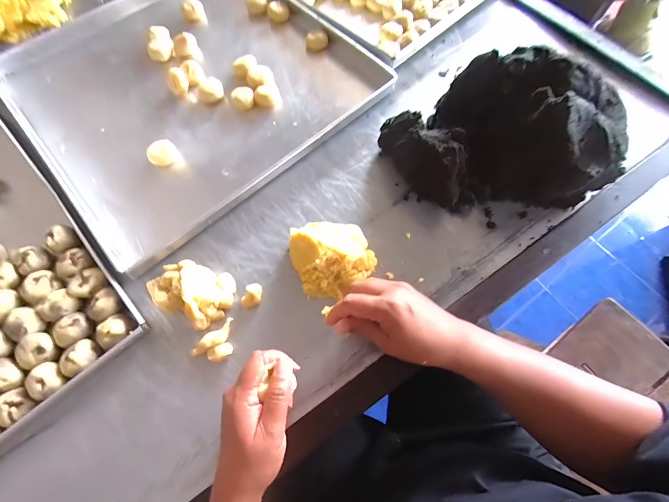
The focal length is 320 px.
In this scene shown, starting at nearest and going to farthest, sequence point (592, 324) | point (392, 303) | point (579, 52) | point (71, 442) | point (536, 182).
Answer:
point (392, 303) → point (71, 442) → point (536, 182) → point (579, 52) → point (592, 324)

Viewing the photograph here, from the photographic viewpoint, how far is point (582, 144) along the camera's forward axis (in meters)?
0.363

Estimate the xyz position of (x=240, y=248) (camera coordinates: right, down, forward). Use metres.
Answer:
(-0.132, -0.003, 0.453)

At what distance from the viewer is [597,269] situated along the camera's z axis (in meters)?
1.177

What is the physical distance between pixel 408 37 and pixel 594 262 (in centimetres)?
112.6

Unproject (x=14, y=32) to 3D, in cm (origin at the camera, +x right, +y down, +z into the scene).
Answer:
(-59.9, -40.9, 60.2)

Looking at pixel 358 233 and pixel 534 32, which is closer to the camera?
pixel 358 233

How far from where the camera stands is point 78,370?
0.368 metres

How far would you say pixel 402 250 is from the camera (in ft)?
1.457

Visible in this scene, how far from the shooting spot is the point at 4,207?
0.490m

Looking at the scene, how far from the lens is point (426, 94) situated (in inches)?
21.45

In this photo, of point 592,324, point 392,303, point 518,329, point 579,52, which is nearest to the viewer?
point 392,303

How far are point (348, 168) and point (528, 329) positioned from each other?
982 millimetres

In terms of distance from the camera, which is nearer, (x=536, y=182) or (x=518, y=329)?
(x=536, y=182)

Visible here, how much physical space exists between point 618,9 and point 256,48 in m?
1.409

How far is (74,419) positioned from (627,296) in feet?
5.207

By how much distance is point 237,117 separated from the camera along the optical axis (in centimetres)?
52.9

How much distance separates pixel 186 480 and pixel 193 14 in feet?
2.427

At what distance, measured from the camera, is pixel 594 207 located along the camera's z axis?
0.447 m

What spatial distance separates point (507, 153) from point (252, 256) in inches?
15.02

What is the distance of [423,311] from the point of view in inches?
13.51

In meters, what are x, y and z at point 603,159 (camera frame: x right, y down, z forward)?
(0.308, -0.105, 0.369)

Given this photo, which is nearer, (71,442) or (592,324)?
(71,442)
